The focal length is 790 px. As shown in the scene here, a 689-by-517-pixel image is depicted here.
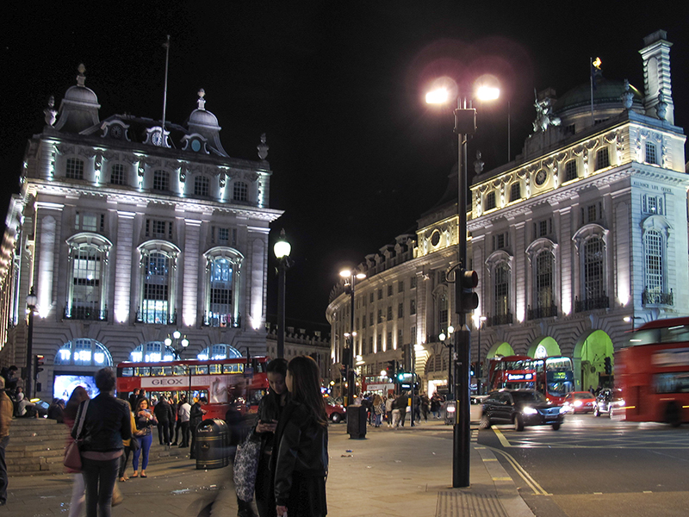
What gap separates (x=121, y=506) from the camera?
11.2m

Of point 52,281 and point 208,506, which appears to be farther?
point 52,281

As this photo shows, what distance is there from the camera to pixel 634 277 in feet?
167

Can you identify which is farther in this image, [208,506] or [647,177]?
[647,177]

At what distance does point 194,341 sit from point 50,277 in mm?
11429

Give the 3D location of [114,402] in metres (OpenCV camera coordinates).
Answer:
(-2.33, 1.46, 8.01)

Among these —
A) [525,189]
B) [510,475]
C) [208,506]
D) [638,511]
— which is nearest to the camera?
[208,506]

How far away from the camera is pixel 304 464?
555 centimetres

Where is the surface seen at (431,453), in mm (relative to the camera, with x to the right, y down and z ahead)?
(2192, 4939, 19962)

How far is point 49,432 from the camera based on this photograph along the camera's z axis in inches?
801

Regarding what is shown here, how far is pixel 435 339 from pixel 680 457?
58.6m

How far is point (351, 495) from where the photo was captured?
468 inches

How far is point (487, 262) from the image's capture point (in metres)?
64.8

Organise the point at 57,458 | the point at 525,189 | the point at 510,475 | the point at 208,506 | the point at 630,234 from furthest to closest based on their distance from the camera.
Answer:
the point at 525,189 → the point at 630,234 → the point at 57,458 → the point at 510,475 → the point at 208,506

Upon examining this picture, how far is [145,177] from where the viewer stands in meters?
61.1

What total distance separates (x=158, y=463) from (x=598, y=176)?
137 feet

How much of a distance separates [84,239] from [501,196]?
32870mm

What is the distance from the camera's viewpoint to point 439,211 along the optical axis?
78.4 meters

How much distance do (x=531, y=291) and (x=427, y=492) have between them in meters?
50.0

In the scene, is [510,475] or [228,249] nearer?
[510,475]

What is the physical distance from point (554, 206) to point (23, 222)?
42.9 metres

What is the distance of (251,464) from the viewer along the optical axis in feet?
19.8

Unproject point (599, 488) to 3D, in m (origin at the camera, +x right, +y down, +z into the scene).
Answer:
(3.93, 3.53, 12.12)
